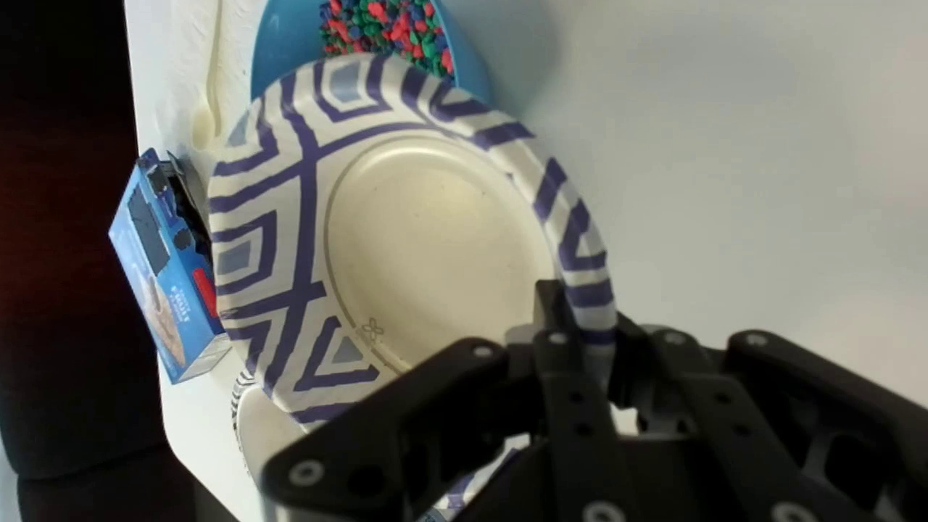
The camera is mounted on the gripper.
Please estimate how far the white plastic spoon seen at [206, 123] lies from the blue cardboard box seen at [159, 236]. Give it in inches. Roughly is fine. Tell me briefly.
About 5 inches.
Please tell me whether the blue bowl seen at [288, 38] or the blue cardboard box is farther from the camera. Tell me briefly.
The blue cardboard box is more distant.
